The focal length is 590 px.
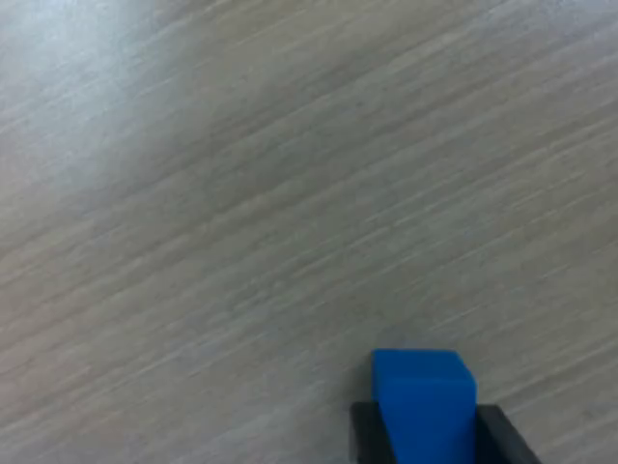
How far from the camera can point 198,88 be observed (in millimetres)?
170

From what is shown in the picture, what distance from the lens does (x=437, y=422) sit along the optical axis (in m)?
0.150

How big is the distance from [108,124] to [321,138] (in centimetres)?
6.1

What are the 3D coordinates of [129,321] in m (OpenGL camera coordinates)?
(-0.053, -0.026, -0.178)

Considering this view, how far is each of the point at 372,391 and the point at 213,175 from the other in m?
0.080

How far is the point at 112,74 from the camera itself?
0.557ft

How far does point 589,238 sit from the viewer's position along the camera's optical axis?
0.575ft

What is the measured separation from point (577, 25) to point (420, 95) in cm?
4.8

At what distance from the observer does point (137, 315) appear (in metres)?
0.178

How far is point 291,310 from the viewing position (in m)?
0.178

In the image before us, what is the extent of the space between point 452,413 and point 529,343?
1.73 inches

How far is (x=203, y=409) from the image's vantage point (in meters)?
0.181

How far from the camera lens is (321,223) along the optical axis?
175mm

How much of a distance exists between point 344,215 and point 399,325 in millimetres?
37

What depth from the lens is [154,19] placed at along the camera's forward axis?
0.168 metres

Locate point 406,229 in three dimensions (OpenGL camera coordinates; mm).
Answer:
(29, 1, -175)

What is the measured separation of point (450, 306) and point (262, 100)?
0.083 metres

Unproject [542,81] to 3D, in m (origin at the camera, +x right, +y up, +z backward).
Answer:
(0.067, 0.043, -0.170)
